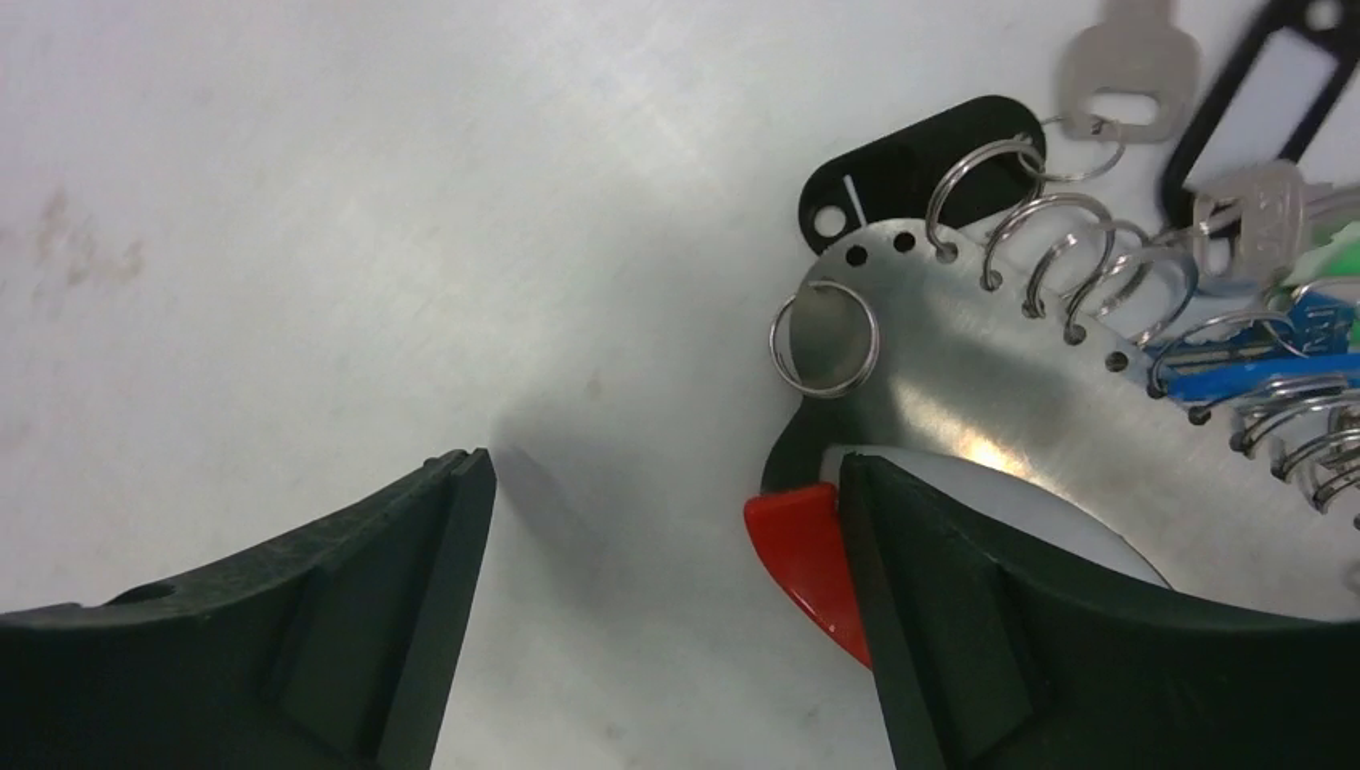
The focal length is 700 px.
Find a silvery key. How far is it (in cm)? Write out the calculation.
Pixel: (1131, 64)
Endpoints: (1059, 71), (1198, 71)
Apparent size = 1198 - 1059 = 139 px
True size ≈ 2.5 cm
Depth = focal length × true size / apparent size = 700 × 2.5 / 139 = 12.6 cm
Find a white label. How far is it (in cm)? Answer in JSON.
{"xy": [1267, 81], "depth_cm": 12.7}
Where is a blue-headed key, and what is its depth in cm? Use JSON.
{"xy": [1262, 372], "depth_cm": 12.8}
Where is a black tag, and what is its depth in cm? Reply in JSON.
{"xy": [918, 154], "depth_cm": 13.5}
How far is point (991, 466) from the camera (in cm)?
14.2
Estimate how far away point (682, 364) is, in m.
0.15
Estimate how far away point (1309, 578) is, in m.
0.14
